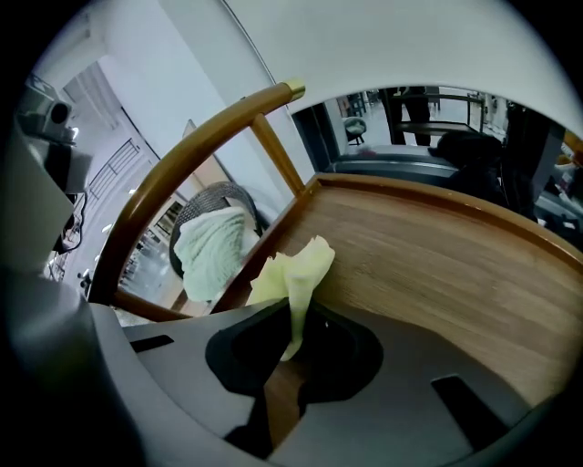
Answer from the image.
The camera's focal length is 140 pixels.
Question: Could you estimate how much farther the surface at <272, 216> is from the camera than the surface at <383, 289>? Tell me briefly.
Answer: Roughly 715 mm farther from the camera.

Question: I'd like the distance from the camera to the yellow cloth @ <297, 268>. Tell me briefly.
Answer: Roughly 116 mm.

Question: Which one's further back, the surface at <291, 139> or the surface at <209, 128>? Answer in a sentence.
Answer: The surface at <291, 139> is farther.

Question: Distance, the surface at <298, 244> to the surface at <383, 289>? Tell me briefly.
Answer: Just about 90 mm.

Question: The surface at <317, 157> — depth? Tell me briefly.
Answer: About 616 mm.

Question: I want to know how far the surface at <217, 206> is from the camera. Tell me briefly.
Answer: Close to 662 mm.

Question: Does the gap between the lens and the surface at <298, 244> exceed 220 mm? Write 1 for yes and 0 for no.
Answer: 0

